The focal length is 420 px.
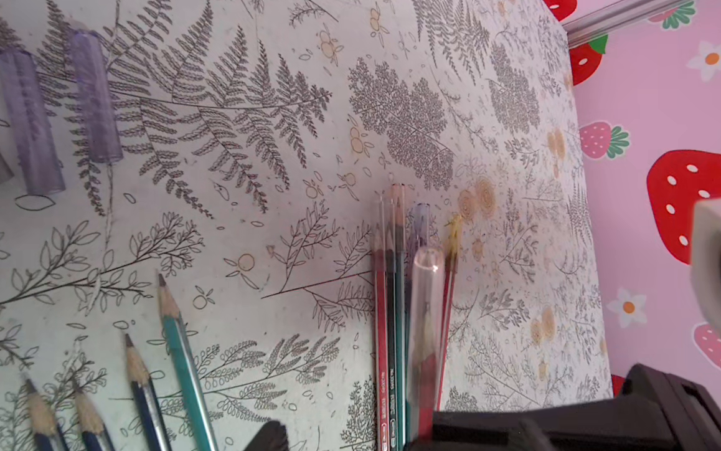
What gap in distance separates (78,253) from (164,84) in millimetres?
75

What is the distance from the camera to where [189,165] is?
0.639 feet

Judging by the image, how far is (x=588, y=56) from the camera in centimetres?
72.1

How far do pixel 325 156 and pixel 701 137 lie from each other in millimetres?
662

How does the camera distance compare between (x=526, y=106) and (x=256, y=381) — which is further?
(x=526, y=106)

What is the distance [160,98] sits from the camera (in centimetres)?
18.9

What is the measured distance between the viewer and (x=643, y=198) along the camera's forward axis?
64.8cm

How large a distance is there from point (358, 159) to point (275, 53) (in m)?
0.078

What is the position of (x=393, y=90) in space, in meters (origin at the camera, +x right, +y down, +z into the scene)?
(0.026, -0.096, 0.309)

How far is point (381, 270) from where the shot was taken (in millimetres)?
270

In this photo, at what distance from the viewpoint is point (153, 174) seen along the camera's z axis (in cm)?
18.4

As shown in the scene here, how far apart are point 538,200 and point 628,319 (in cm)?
33.1

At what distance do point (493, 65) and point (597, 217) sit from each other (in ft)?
1.304

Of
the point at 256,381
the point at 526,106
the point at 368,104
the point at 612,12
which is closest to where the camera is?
the point at 256,381

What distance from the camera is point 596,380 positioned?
0.559 metres

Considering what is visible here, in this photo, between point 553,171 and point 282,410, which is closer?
point 282,410

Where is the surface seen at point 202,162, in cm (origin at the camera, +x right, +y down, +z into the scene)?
(-7.1, -2.8, 19.9)

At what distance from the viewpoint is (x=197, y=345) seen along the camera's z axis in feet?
0.621

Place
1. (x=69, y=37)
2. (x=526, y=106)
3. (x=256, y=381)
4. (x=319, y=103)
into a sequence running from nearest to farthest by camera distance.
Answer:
(x=69, y=37) → (x=256, y=381) → (x=319, y=103) → (x=526, y=106)

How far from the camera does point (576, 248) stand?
22.47 inches

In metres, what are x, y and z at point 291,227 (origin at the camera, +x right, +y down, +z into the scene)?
(-0.036, 0.001, 0.230)

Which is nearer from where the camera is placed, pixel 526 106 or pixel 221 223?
pixel 221 223

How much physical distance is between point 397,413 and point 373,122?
17.6 centimetres
